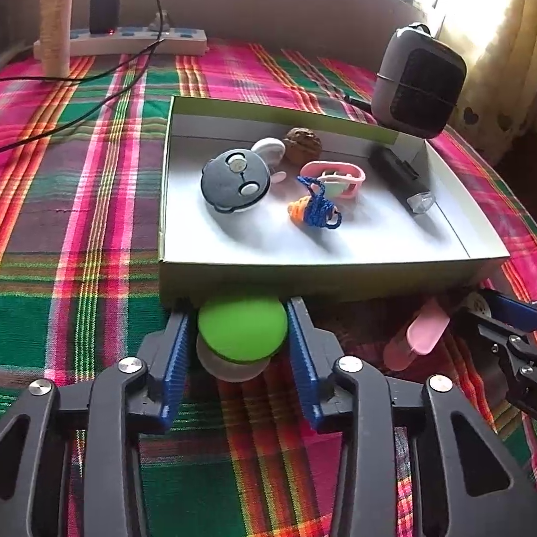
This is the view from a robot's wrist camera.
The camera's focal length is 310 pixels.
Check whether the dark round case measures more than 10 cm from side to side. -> no
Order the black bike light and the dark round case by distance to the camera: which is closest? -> the dark round case
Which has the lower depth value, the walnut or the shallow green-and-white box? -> the shallow green-and-white box
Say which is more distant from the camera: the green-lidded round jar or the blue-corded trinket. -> the blue-corded trinket
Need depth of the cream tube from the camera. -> around 22.2 cm
